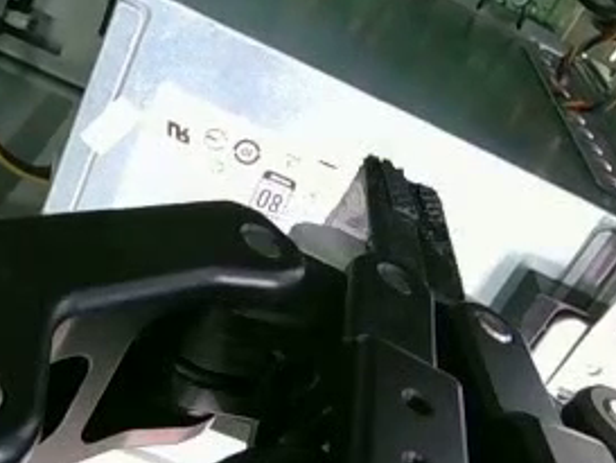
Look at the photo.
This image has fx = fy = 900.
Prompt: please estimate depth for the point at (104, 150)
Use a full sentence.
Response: From where the picture was taken, the point at (104, 150) is about 22.3 cm away.

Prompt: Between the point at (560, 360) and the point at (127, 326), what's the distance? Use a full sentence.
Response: Measured in 3D, the distance from the point at (560, 360) to the point at (127, 326) is 16.1 cm.

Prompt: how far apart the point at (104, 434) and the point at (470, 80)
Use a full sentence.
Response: The point at (104, 434) and the point at (470, 80) sit about 19.0 cm from each other.

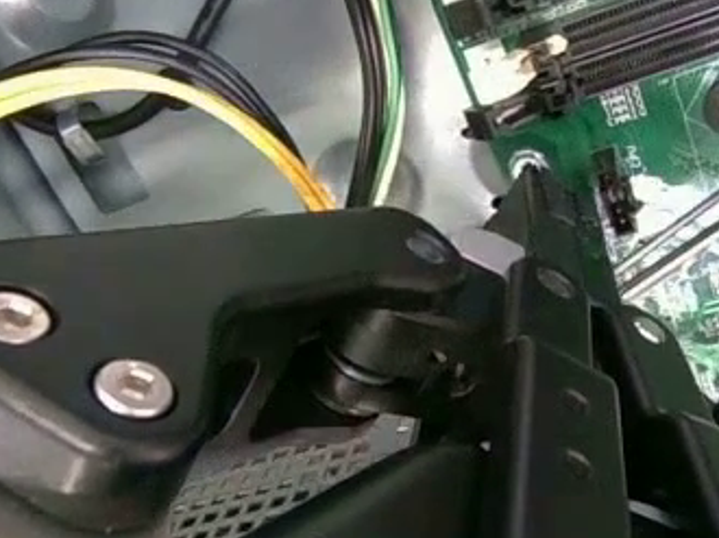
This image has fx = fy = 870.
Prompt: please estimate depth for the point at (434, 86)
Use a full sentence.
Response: From where the picture was taken, the point at (434, 86) is about 18.6 cm away.

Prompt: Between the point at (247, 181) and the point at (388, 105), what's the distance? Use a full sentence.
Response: Measured in 3D, the distance from the point at (247, 181) to the point at (388, 105) is 5.0 cm.

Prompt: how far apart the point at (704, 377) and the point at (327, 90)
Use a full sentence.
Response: The point at (704, 377) and the point at (327, 90) sit about 10.9 cm from each other.

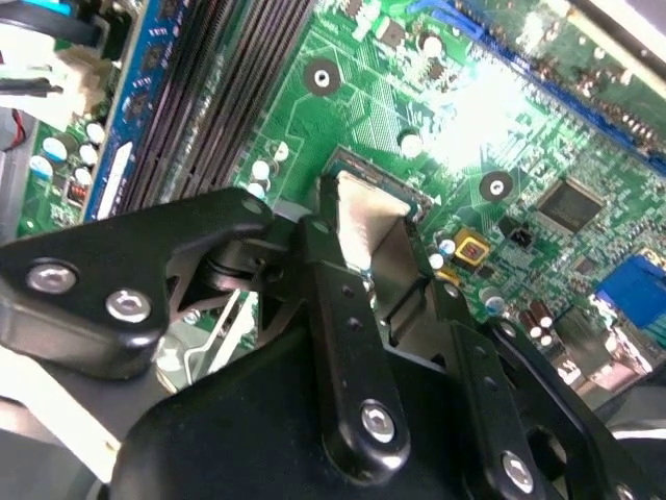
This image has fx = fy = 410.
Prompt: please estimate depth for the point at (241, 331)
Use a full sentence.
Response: From where the picture was taken, the point at (241, 331) is about 16.5 cm away.

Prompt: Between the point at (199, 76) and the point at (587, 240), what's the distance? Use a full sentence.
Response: Measured in 3D, the distance from the point at (199, 76) to the point at (587, 240) is 15.8 cm.

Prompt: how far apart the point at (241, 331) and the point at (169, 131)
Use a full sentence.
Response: The point at (241, 331) and the point at (169, 131) sit about 8.0 cm from each other.

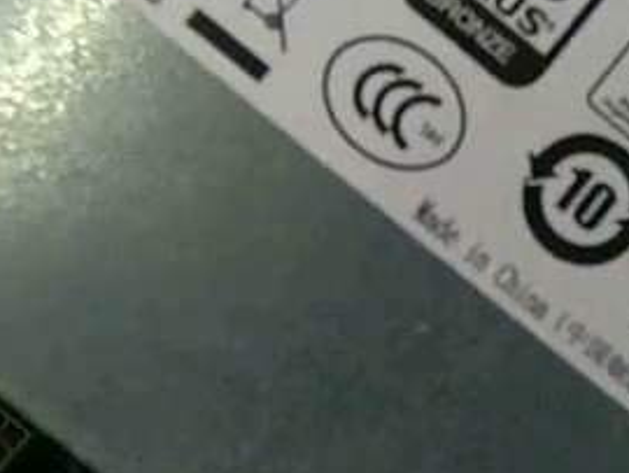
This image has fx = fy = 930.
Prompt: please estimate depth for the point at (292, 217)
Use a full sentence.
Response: From where the picture was taken, the point at (292, 217) is about 4.7 cm away.

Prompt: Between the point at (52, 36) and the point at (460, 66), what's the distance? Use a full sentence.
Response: Measured in 3D, the distance from the point at (52, 36) to the point at (460, 66) is 2.1 cm.

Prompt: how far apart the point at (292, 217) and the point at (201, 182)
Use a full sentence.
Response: The point at (292, 217) and the point at (201, 182) sit about 0.5 cm from each other.

